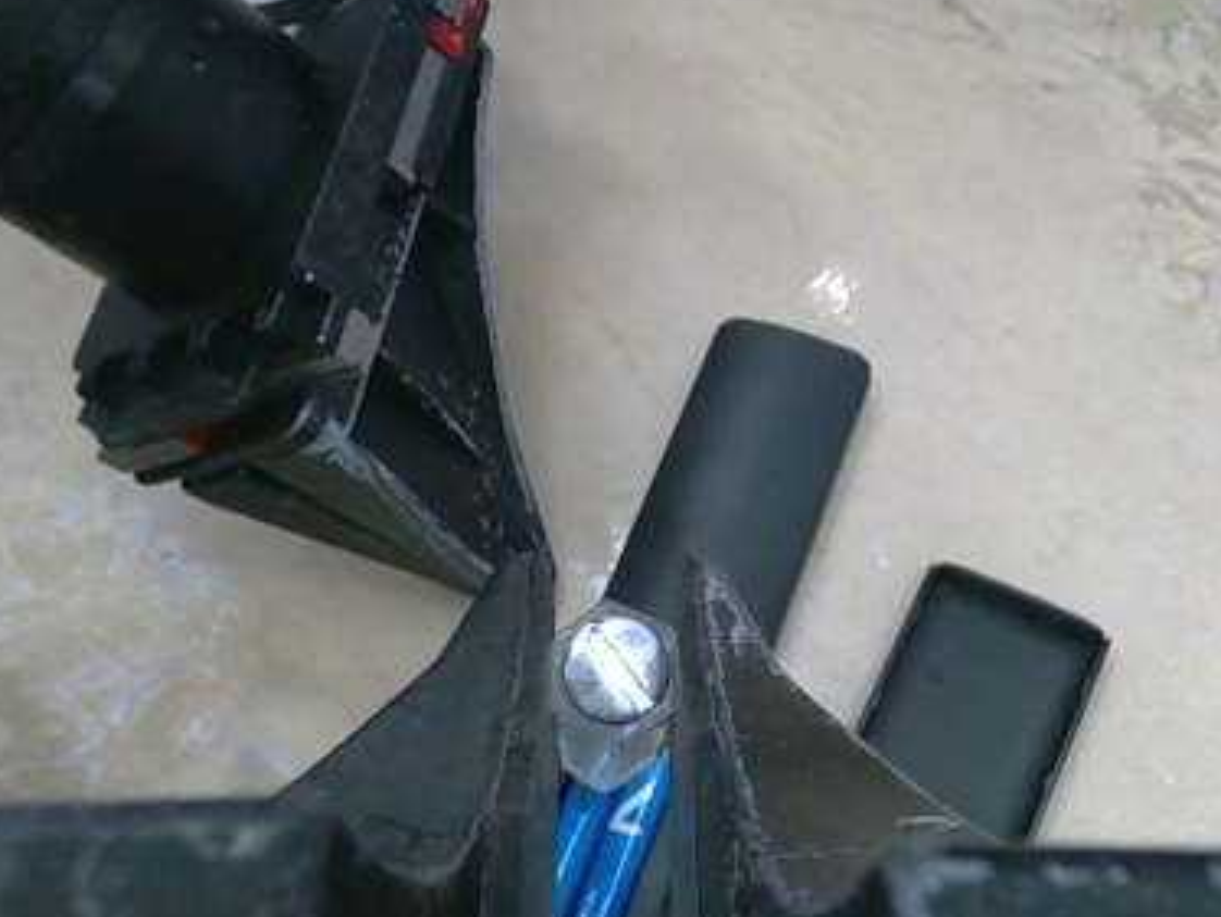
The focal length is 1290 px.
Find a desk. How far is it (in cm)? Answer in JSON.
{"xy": [1131, 57], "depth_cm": 34.3}
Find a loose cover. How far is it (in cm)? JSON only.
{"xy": [981, 696], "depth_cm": 26.5}
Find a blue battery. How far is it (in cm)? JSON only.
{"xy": [618, 869], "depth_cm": 25.1}
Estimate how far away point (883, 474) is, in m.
0.295
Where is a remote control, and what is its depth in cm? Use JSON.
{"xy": [739, 455], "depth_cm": 28.7}
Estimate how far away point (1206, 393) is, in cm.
29.6
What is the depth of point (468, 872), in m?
0.064
